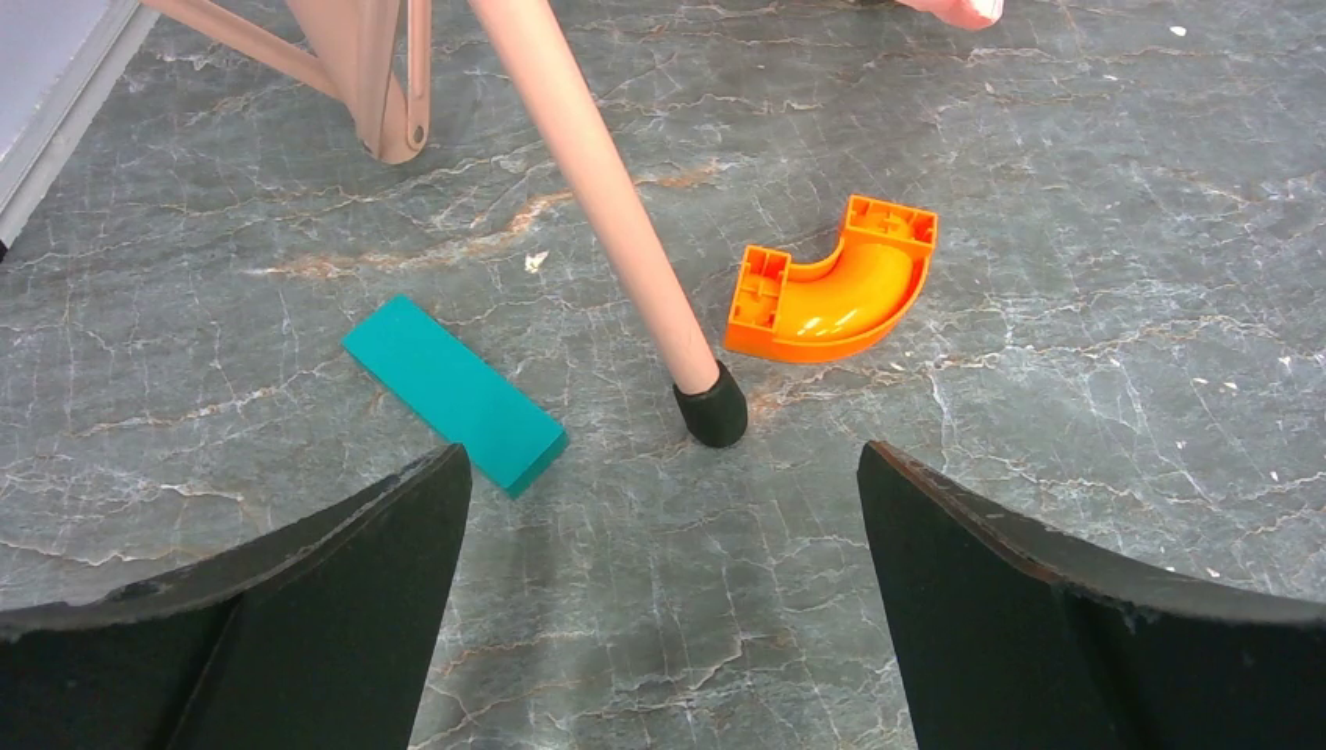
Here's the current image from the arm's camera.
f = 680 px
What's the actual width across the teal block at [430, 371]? It measures about 2.4 centimeters.
